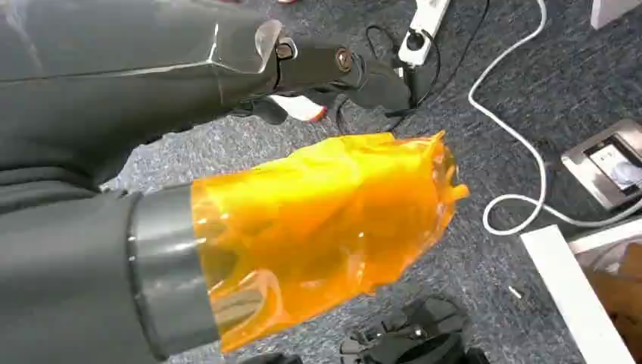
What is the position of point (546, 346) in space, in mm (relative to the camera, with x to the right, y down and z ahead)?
(333, 247, 486)

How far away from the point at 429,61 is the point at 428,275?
1.343 ft

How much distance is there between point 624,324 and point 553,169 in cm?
23.5

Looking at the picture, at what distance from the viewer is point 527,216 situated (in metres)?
0.53

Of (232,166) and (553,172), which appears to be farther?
(232,166)

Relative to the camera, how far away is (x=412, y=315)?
1.814 feet

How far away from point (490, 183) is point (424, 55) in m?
0.28

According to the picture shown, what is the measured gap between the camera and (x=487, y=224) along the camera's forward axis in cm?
54.5

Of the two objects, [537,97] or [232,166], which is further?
[232,166]

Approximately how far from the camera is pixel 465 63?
24.20 inches

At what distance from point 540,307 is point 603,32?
470mm

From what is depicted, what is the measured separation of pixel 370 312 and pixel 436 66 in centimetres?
48.5

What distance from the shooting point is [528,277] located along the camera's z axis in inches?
20.09

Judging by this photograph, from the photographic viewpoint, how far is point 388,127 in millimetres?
647

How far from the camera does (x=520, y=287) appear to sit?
0.51 metres

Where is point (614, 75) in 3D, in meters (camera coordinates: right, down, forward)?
(0.468, -0.176, 0.522)

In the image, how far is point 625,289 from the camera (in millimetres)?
452

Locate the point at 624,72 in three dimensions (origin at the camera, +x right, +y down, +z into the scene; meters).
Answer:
(0.481, -0.179, 0.518)

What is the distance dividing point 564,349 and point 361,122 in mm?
508

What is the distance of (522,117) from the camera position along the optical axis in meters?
0.56
